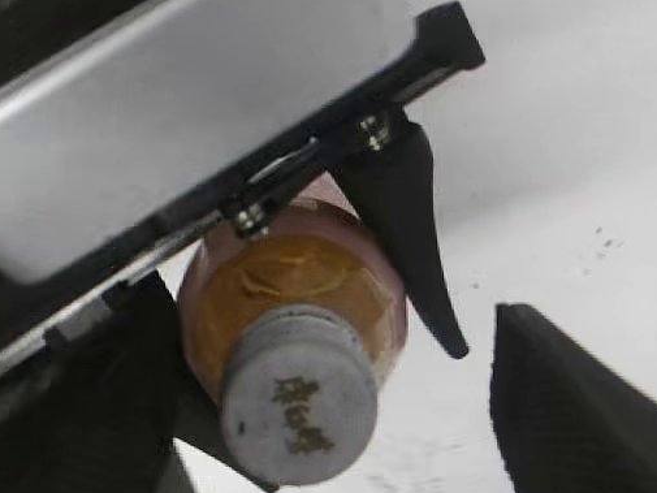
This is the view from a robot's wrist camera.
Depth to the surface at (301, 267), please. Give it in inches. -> 6.1 in
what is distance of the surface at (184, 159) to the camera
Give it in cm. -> 8.3 cm
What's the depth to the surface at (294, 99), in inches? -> 3.3 in
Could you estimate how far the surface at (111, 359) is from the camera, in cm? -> 9.8 cm
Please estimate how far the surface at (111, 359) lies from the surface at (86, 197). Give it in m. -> 0.028 m
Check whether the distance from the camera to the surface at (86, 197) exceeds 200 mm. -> no
